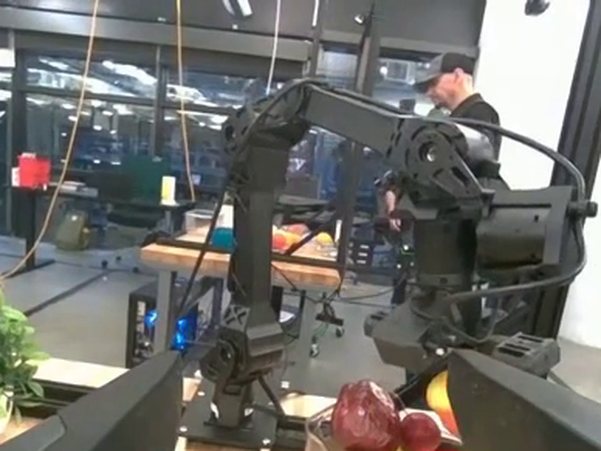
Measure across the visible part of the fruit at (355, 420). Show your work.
Physical span ≈ 7.1 cm
Edges: (332, 420), (398, 420)
Apparent span = 398 - 332 = 66 px
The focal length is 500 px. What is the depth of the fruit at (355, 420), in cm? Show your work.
Depth = focal length · physical span / apparent span = 500 · 7.1 / 66 = 53.8 cm
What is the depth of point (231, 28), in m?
4.306
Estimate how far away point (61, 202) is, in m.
4.558
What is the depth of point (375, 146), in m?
0.467
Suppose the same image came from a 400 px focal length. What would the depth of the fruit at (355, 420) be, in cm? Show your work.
Depth = focal length · physical span / apparent span = 400 · 7.1 / 66 = 43.0 cm
